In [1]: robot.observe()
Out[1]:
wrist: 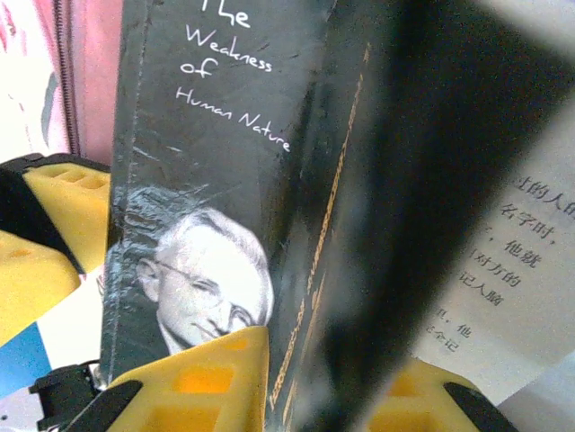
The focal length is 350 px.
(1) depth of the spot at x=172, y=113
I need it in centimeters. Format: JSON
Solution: {"value_cm": 10.9}
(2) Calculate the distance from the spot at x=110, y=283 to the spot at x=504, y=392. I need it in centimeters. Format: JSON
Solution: {"value_cm": 13.9}
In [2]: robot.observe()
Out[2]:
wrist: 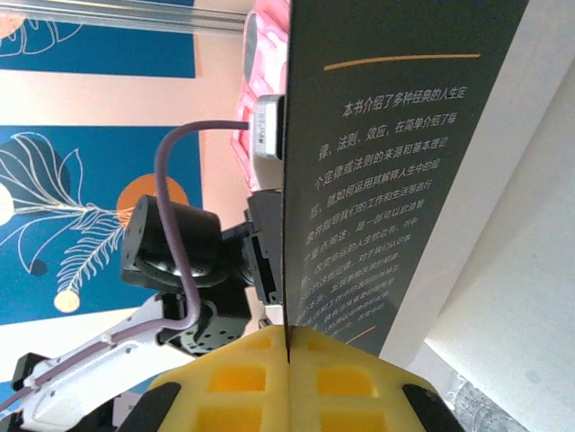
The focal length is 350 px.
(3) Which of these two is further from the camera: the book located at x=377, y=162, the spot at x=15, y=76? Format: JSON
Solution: {"value": "spot at x=15, y=76"}
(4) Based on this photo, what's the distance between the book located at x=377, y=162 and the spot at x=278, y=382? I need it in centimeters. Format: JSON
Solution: {"value_cm": 6.9}
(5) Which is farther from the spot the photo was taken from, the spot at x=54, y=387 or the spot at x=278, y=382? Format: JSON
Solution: {"value": "spot at x=54, y=387"}
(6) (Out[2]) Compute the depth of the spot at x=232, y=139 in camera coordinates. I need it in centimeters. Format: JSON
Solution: {"value_cm": 65.6}
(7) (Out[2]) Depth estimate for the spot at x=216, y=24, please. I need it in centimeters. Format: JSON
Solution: {"value_cm": 79.8}
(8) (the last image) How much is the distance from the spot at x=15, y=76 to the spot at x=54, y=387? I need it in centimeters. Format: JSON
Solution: {"value_cm": 66.0}
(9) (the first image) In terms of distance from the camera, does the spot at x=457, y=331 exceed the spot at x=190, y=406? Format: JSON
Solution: {"value": true}
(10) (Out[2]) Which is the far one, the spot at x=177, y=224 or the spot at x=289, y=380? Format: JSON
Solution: {"value": "spot at x=177, y=224"}
